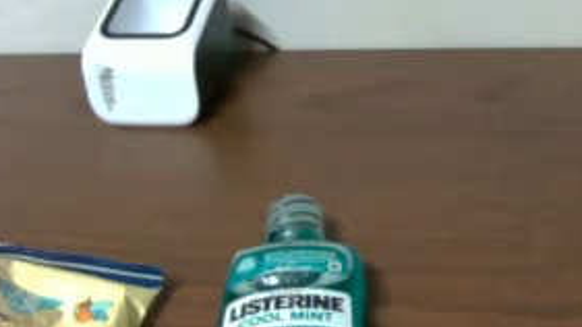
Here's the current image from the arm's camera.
The camera sees point (179, 268) at a depth of 39 cm.
Point (380, 321) is at a depth of 33 cm.
The range from the camera to point (342, 90) is 56 cm.
The 3D distance between point (27, 69) and point (464, 63) comes to 40 cm.
distance from point (342, 90) to point (380, 321) is roughly 27 cm
Point (27, 69) lies at roughly 67 cm from the camera.
